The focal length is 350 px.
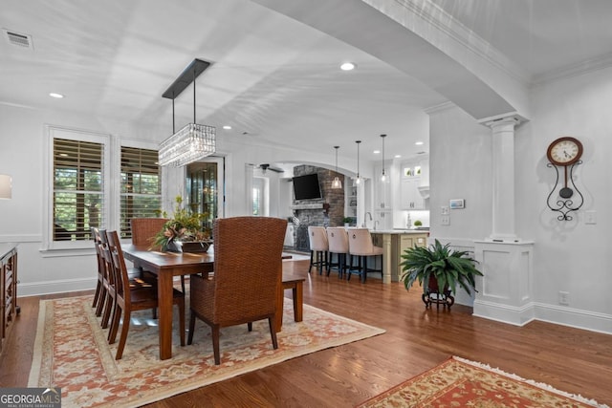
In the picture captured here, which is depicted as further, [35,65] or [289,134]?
[289,134]

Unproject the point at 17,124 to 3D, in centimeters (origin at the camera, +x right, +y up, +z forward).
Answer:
(-386, 106, 465)

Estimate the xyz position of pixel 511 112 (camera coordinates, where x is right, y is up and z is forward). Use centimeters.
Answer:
(211, 95, 358)

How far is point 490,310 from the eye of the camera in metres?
3.72

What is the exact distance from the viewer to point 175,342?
2920 mm

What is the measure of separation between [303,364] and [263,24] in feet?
8.45

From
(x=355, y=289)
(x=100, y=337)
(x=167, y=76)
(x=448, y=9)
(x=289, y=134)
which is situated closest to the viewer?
(x=448, y=9)

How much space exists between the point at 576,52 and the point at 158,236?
170 inches

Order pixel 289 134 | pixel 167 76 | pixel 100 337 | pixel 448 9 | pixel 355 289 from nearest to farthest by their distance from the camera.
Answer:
1. pixel 448 9
2. pixel 100 337
3. pixel 167 76
4. pixel 355 289
5. pixel 289 134

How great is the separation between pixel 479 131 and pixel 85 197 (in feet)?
17.9

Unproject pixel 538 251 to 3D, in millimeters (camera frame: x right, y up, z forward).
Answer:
(2500, -513, 3729)

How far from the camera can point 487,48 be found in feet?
9.98

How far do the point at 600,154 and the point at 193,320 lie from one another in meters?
4.03

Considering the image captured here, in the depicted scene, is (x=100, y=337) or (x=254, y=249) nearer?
(x=254, y=249)

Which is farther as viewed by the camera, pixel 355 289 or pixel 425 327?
pixel 355 289

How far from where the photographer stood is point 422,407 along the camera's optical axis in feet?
6.40

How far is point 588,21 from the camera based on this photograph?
2.67m

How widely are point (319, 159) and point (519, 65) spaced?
5.11 m

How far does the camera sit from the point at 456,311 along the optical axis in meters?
4.00

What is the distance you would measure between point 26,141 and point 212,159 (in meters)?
2.73

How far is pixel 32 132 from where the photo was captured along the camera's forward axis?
4.75 metres

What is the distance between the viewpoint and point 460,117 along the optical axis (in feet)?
14.2

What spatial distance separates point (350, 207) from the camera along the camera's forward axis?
10.6 m
